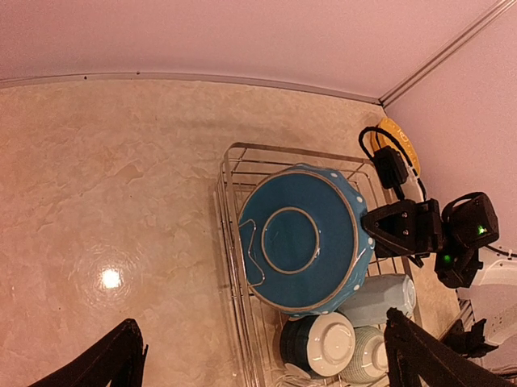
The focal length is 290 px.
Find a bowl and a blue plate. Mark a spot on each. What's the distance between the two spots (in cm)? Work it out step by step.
Bowl: pixel (317, 343), depth ≈ 33.0 cm
Blue plate: pixel (308, 249), depth ≈ 32.2 cm
Difference in the image plane ≈ 13.0 cm
Depth difference = 33.0 - 32.2 = 0.8 cm
Straight-line distance = sqrt(difference in the image plane^2 + depth difference^2) = sqrt(13.0^2 + 0.8^2) = 13.0 cm
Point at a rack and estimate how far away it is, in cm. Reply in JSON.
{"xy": [246, 163], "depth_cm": 50.0}
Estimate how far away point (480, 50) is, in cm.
58.7
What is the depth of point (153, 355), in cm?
30.8
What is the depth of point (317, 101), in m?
0.681
